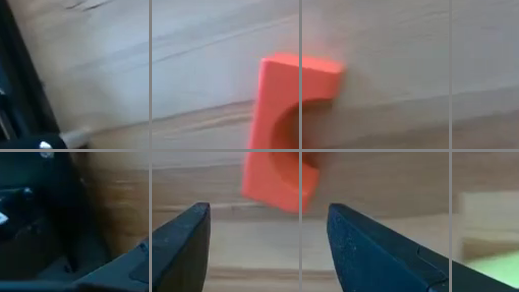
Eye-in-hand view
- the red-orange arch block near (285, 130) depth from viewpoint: 6.1in
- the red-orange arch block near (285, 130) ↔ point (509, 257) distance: 4.5in
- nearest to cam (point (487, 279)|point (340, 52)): point (487, 279)
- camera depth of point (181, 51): 6.6in
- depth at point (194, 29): 6.3in
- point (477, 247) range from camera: 6.0in
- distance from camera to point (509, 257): 5.9in
